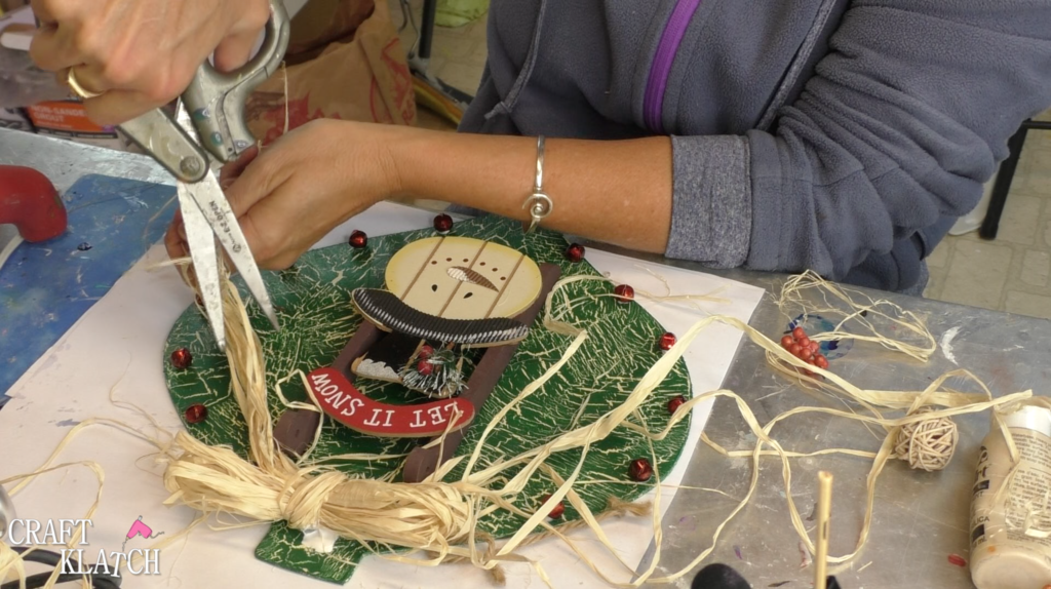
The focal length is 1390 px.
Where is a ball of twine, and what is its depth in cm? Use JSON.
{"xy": [926, 442], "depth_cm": 76.9}
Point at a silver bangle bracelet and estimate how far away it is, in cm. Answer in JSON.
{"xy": [538, 193], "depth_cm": 91.8}
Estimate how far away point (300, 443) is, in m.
0.782
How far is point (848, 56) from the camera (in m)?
0.893
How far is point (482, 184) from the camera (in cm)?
92.5
